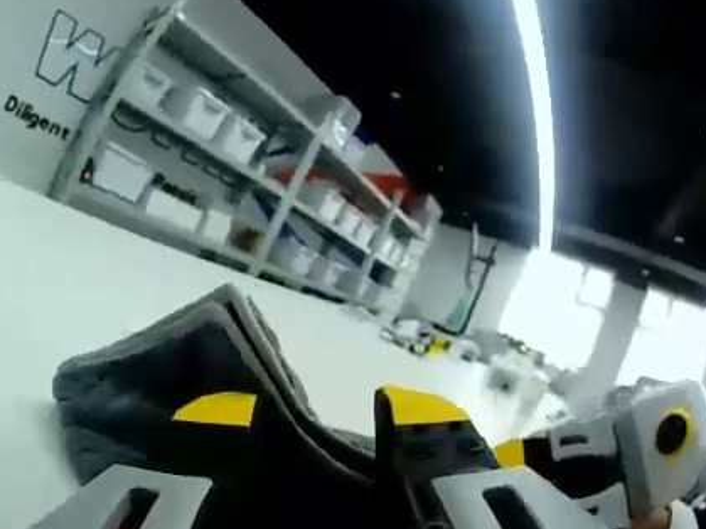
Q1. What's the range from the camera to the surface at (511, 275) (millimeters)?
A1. 5666 mm

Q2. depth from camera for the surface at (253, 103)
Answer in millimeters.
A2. 2521 mm

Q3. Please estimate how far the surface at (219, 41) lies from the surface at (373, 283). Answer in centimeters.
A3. 335.8 cm

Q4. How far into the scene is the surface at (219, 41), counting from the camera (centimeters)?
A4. 228.4 cm

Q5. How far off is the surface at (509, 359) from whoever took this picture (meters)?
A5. 1.177 m

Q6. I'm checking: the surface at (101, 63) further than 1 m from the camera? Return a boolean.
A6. True

